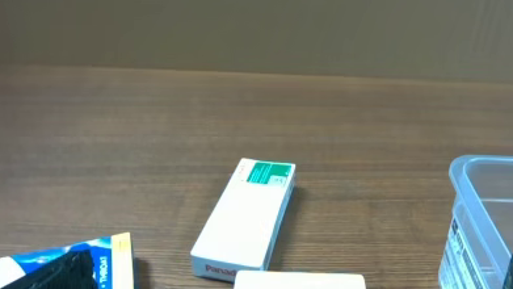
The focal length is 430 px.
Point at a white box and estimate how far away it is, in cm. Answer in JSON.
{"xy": [236, 241], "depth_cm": 30.0}
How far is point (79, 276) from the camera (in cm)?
8.9
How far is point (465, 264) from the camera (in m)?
0.257
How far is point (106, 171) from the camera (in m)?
0.402
